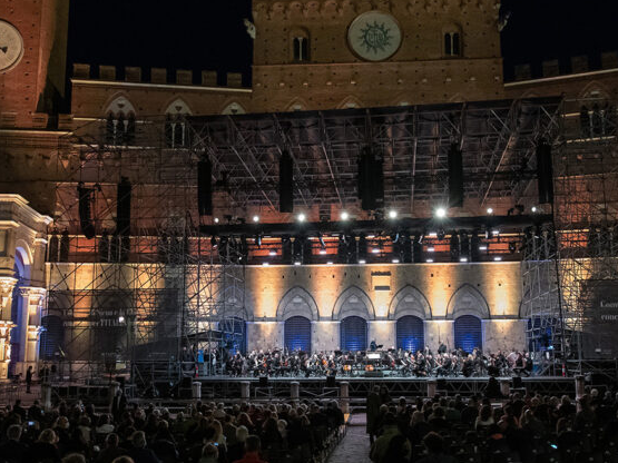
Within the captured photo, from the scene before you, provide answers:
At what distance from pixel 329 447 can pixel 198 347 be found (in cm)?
1452

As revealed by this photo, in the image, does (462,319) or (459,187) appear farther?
(462,319)

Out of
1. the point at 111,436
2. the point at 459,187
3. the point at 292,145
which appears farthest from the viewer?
the point at 292,145

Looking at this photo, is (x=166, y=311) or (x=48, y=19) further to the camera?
(x=48, y=19)

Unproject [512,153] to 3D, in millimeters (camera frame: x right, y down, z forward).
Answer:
(7710, -2971, 26219)

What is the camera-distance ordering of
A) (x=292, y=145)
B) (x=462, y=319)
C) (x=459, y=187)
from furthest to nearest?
1. (x=462, y=319)
2. (x=292, y=145)
3. (x=459, y=187)

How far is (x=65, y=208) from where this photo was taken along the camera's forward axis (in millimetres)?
30939

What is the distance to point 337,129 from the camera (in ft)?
80.0

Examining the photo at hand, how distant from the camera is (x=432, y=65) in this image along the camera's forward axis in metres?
31.1

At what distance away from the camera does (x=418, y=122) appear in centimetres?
2290

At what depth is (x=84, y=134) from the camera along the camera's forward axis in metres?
31.0

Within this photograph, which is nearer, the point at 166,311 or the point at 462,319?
the point at 166,311

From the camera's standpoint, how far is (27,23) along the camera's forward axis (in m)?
32.2

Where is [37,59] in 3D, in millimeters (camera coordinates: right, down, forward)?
(-12059, -7661, 32081)

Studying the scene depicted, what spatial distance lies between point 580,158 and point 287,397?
12873 mm

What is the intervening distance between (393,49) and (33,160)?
1661cm

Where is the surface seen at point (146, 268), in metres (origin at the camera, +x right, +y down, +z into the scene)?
(-6.17, 1.42, 27.32)

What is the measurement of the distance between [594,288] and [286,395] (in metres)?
10.2

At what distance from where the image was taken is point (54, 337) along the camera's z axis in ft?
103

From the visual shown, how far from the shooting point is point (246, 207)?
104 ft

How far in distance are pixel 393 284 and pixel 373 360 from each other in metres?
5.91

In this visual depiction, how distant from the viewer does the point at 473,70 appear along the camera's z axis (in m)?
30.8

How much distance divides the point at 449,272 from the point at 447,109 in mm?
10630
